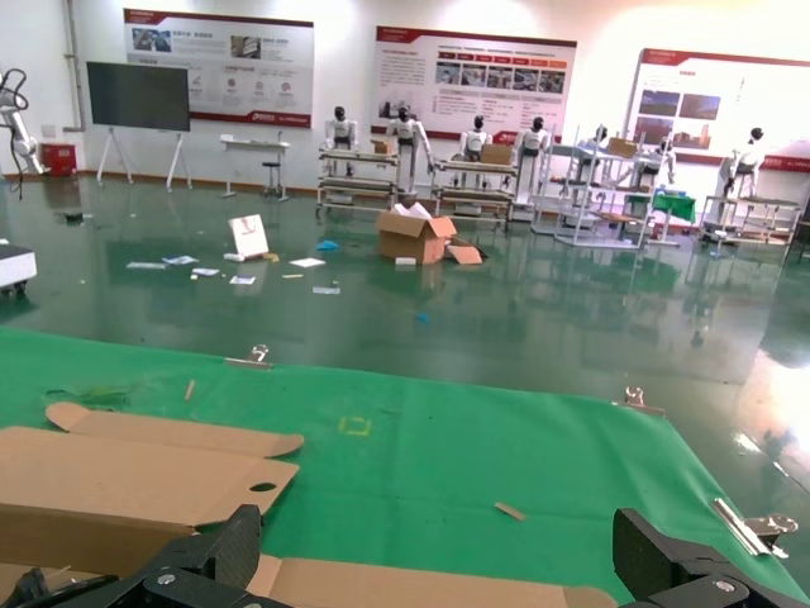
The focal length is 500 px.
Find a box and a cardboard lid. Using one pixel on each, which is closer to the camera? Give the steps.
Box: pixel (406, 237), depth ≈ 425.6 cm
Cardboard lid: pixel (71, 417), depth ≈ 58.7 cm
Compare the depths: 58.7 < 425.6
Closer to the camera: cardboard lid
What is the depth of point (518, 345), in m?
3.021
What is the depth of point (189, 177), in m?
6.026
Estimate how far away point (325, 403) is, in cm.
67.7
